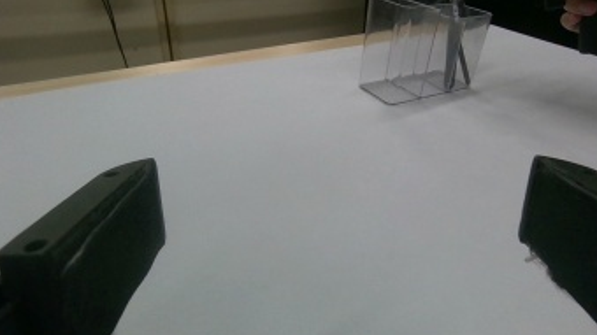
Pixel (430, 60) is 1.8 inches above the table.
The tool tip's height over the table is 4.2 inches.
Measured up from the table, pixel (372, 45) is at 2.0 inches.
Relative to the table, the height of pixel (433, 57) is 1.9 inches.
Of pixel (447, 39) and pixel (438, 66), pixel (438, 66) is lower.
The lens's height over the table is 6.9 inches.
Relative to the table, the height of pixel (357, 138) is 0.0 inches.
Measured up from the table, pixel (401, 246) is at 0.0 inches.
